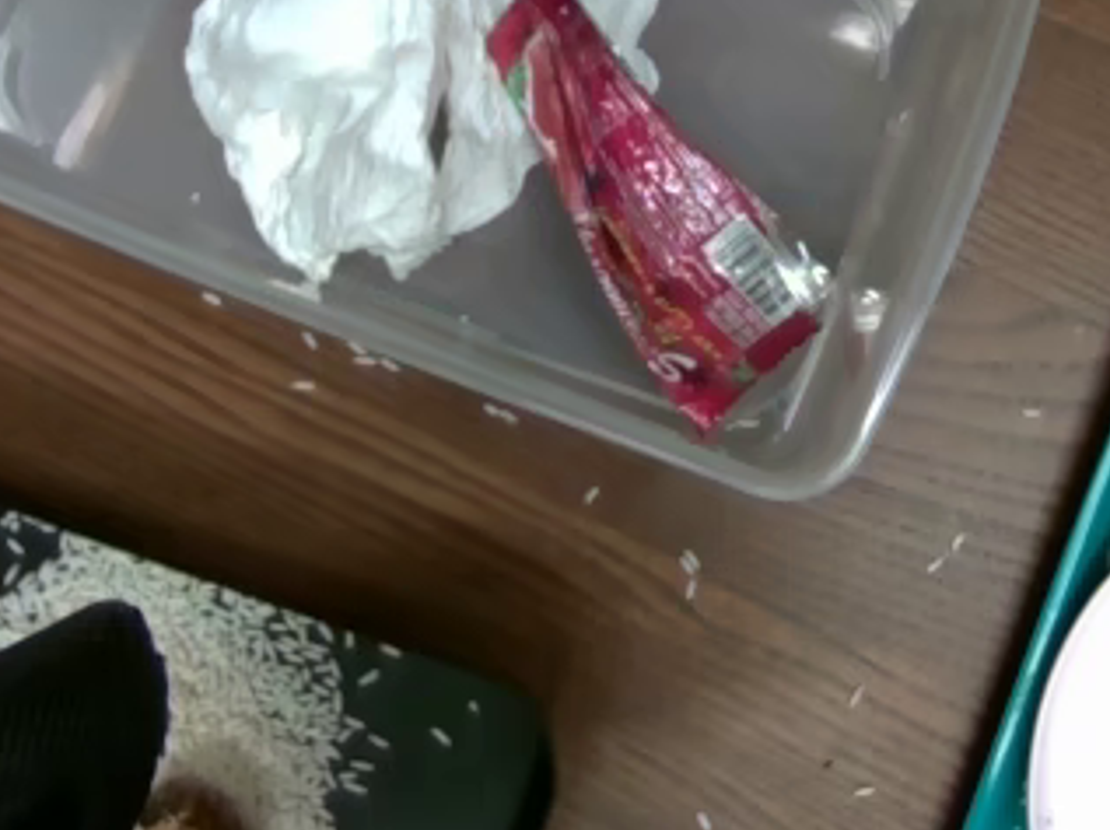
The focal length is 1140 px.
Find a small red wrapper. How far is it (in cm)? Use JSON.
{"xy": [716, 292], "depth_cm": 34.3}
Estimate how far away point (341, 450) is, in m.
0.356
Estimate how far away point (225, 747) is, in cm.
33.7
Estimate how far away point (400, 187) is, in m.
0.342
